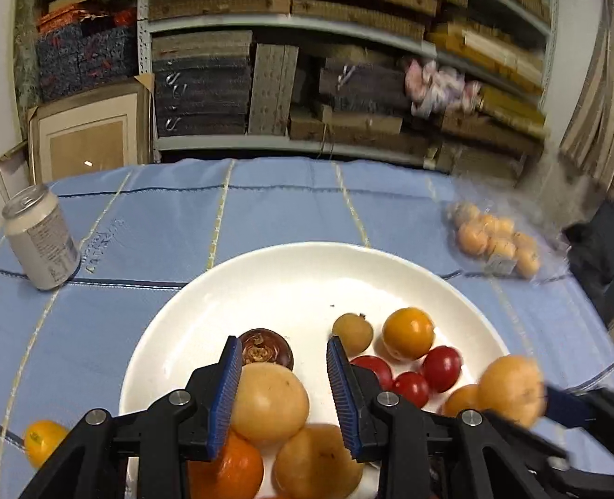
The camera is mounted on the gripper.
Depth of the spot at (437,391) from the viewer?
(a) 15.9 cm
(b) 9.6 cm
(a)
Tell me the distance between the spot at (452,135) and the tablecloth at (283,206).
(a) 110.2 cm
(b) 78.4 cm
(a)
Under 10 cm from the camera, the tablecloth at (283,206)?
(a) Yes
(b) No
(b)
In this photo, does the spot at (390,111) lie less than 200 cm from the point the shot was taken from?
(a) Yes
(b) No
(a)
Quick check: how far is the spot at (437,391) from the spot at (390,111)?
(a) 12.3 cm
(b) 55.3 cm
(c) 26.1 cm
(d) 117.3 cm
(d)
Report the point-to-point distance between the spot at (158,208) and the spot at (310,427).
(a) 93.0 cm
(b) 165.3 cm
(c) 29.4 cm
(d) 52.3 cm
(c)
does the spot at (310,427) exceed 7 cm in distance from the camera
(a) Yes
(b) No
(a)
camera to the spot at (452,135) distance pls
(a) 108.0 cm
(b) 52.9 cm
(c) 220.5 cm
(a)
